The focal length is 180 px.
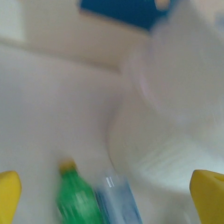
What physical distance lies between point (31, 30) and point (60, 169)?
380 mm

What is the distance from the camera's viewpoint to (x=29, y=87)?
0.41 m

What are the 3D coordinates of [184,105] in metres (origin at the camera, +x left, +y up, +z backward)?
(-0.075, 0.007, -0.193)

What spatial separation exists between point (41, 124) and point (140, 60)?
24.5 centimetres

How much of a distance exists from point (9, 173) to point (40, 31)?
486mm

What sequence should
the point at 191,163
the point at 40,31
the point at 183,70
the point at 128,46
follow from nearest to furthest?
the point at 183,70 → the point at 191,163 → the point at 40,31 → the point at 128,46

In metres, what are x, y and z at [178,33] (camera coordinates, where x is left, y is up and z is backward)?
(-0.069, 0.081, -0.192)

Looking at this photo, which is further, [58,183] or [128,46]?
[128,46]

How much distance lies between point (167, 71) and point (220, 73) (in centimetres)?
4.9

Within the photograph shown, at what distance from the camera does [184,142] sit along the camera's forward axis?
0.728ft

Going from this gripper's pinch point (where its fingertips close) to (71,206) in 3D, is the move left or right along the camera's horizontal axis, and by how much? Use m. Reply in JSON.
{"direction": "left", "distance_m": 0.055}

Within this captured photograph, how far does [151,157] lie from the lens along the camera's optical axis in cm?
27.9

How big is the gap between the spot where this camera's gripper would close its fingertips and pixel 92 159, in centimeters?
28.6

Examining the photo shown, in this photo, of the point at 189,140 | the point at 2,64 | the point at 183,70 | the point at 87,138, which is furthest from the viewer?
the point at 2,64

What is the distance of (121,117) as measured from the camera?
0.34m

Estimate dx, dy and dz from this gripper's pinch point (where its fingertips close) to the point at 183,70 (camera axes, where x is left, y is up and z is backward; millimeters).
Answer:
(-73, 75, -88)

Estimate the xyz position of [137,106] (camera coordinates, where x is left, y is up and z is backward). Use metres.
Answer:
(-0.037, 0.008, -0.275)

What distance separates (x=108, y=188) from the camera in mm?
296

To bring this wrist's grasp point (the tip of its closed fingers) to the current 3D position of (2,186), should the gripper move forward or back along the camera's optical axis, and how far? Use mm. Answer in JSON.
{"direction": "back", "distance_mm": 17}

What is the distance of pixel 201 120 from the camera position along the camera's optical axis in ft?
0.62

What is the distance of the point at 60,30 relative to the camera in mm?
481

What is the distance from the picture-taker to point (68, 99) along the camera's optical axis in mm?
435

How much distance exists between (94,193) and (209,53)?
247 mm

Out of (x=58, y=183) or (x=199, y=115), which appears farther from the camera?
(x=58, y=183)

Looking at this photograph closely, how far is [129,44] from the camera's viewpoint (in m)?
0.54

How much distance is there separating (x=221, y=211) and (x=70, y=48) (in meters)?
0.53
